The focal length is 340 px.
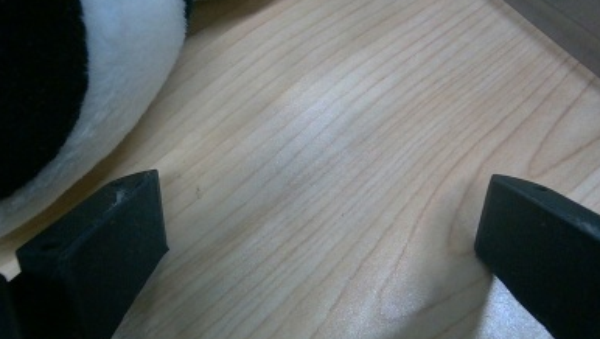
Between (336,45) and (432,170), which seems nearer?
(432,170)

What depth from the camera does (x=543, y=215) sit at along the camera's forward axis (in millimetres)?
70

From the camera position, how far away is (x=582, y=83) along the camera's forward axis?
5.03 inches

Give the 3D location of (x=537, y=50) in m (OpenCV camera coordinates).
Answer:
(0.092, -0.046, 0.134)

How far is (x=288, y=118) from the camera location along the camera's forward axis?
116 mm

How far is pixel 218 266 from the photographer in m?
0.09

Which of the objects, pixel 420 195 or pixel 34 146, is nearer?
pixel 34 146

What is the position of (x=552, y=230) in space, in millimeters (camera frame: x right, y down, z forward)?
(50, 12, 68)

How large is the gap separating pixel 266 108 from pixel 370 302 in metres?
0.07

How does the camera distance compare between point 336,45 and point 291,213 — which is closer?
point 291,213

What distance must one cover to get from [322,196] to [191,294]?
46 mm

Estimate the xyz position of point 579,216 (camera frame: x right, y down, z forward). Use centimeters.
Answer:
(5.4, 0.9, 6.6)

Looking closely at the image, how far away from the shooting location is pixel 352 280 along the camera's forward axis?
0.09 metres

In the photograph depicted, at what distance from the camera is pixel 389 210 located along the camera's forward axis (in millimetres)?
102

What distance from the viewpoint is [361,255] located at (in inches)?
3.78

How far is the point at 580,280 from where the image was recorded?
63mm

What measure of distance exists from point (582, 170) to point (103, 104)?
13.8 cm

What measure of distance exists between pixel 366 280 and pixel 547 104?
0.305ft

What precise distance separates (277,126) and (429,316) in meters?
0.07

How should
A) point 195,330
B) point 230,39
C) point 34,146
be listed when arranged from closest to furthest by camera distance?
1. point 34,146
2. point 195,330
3. point 230,39

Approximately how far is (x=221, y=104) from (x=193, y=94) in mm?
11

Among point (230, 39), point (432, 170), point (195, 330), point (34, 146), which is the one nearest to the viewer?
point (34, 146)

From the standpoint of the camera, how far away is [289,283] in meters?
0.09
